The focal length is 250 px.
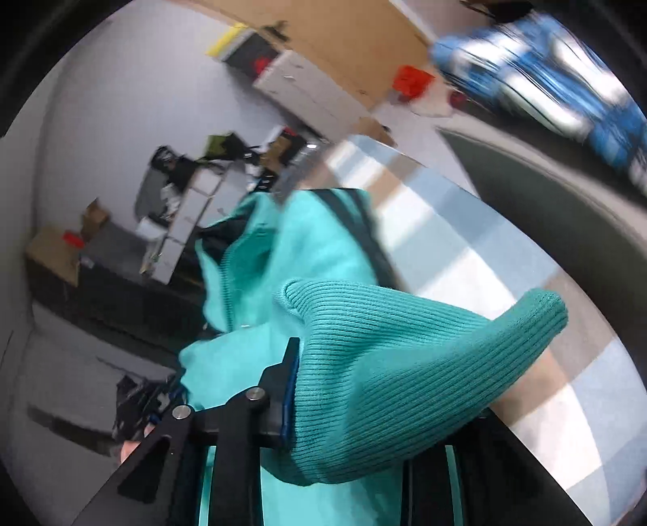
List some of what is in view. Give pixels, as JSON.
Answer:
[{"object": "cardboard box", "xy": [57, 251]}]

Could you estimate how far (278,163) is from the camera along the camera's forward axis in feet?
3.600

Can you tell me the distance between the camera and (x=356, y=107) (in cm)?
108.0

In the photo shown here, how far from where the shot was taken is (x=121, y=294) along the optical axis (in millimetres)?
1479

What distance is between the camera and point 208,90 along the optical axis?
113.0cm

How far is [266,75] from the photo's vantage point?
2.861ft

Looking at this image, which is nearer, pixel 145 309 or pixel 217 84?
pixel 217 84

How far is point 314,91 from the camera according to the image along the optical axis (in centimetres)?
97.8

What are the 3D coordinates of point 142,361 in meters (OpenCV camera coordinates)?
(-2.159, 0.951, 2.164)

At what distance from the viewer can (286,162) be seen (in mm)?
1092

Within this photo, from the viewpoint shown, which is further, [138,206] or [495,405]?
[138,206]

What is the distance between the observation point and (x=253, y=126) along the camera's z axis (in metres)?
1.397

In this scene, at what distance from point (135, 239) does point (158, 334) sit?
0.909 m

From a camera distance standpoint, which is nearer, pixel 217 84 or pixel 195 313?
pixel 217 84

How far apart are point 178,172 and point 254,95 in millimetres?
702

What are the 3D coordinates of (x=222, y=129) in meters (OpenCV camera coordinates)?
(-0.725, -1.014, 1.355)

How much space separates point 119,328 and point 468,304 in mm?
2706

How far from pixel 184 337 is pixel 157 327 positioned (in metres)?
0.280
